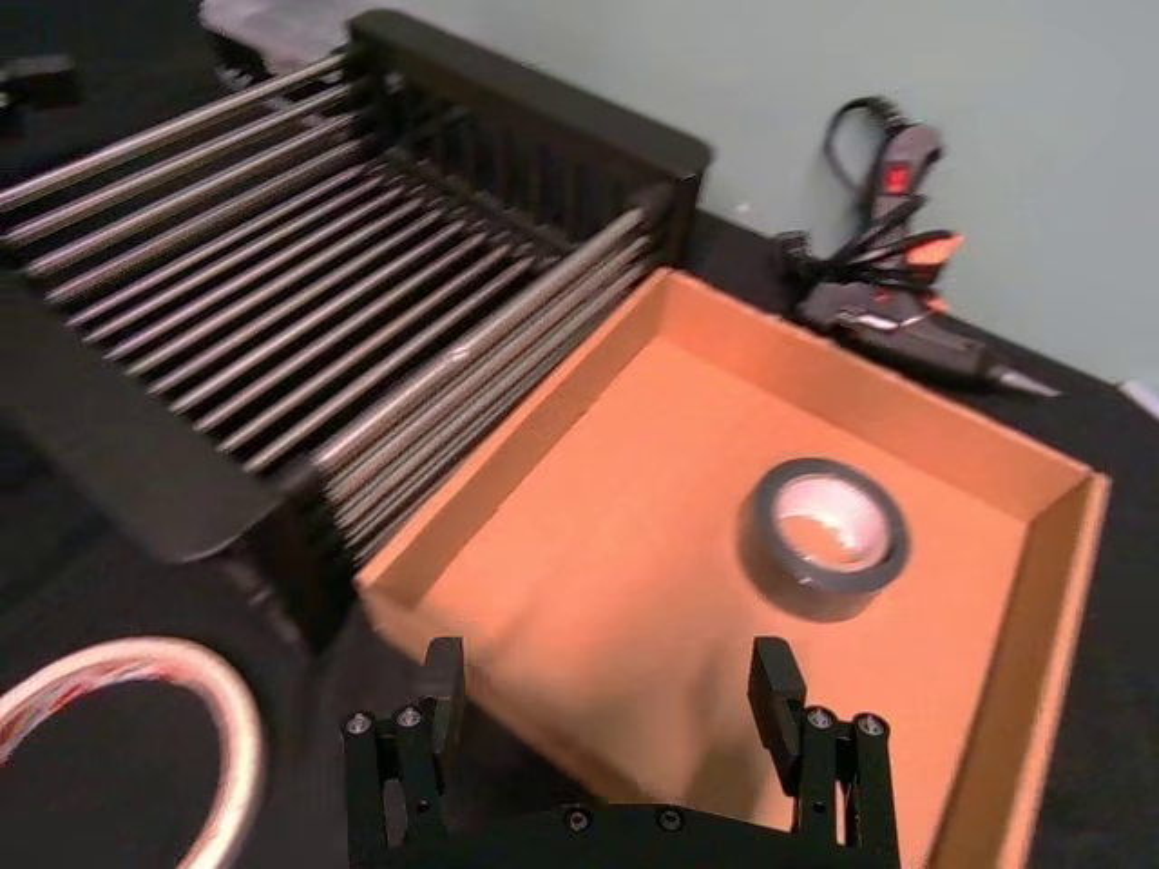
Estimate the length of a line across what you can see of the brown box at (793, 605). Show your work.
Physical span ≈ 20.3 cm
Endpoints: (476, 452), (1053, 732)
Span in pixels = √((1053 - 476)² + (732 - 452)²) = 641 px
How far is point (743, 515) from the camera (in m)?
0.30
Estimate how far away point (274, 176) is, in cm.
38.0
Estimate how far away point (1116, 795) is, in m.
0.24
